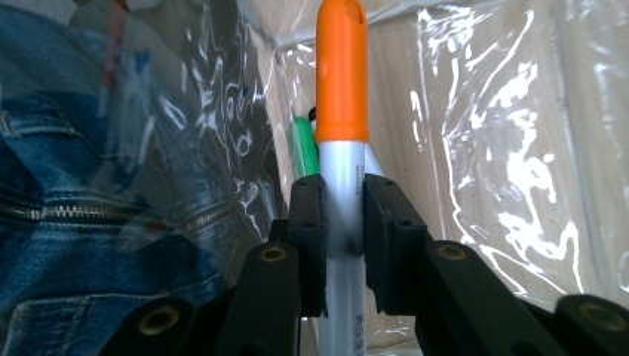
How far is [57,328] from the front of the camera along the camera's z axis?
0.178 m

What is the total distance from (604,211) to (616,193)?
0.014 m

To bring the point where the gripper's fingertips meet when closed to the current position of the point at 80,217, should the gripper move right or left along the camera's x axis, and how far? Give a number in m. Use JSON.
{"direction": "left", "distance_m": 0.139}

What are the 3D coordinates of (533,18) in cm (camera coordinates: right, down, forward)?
(15.0, -10.9, 21.9)

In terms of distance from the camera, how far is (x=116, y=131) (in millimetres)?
239

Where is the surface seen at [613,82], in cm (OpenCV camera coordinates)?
(20.2, -6.5, 21.7)

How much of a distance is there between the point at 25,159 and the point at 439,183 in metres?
0.254

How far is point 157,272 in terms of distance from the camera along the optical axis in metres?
0.222

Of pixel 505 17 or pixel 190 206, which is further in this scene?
pixel 190 206

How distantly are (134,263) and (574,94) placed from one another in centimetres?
31.4

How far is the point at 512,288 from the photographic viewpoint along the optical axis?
22.9cm

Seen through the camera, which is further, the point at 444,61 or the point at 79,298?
the point at 444,61

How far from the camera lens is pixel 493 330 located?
51mm

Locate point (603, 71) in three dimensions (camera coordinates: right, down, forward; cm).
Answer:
(19.6, -7.2, 21.7)

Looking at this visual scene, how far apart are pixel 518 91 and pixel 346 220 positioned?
0.193m

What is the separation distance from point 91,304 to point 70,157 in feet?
0.285

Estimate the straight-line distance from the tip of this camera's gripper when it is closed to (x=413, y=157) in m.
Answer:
0.136

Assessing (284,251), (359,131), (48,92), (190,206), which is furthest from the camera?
(190,206)

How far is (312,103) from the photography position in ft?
0.773

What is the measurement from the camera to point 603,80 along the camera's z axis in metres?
0.217

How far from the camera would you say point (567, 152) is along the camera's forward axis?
0.221m

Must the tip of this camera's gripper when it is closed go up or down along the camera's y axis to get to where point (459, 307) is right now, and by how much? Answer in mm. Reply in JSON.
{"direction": "down", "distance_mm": 16}

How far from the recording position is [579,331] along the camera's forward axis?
5.6cm

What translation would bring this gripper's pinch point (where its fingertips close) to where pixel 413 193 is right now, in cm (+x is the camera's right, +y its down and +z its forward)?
(6.3, 0.5, 12.0)

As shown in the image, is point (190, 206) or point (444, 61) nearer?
point (444, 61)

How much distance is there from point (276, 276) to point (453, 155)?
198mm

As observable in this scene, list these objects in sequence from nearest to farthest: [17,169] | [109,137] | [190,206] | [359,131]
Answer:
[359,131]
[17,169]
[109,137]
[190,206]
